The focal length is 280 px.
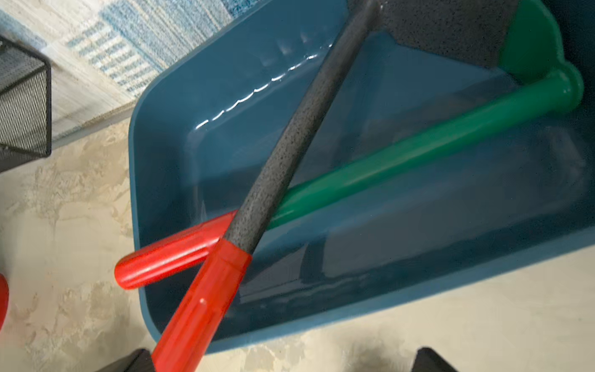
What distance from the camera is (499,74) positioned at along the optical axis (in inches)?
9.49

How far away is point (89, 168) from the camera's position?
0.416 m

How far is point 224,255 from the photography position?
167 mm

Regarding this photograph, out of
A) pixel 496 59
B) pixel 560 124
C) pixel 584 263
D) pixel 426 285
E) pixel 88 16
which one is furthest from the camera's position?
pixel 88 16

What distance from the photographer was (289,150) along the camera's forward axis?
199mm

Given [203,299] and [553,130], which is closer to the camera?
[203,299]

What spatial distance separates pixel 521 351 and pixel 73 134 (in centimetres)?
61.2

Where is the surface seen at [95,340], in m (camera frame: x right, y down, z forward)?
(-0.250, 0.178, 0.324)

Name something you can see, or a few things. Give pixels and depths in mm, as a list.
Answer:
- green hoe (407, 150): 203 mm
- small hoe (303, 124): 207 mm
- storage box (232, 102): 321 mm

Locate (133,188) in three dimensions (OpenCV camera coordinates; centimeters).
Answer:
(-15.5, 0.3, 25.9)

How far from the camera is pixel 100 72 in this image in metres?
0.383

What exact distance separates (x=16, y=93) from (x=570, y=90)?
58.7 centimetres

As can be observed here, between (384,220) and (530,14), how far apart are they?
0.157 meters

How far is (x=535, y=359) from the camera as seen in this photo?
0.611 feet

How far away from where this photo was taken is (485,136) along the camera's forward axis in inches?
8.00

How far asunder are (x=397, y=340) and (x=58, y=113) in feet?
1.843

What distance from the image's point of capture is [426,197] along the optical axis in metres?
0.234

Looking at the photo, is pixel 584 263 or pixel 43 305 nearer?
pixel 584 263
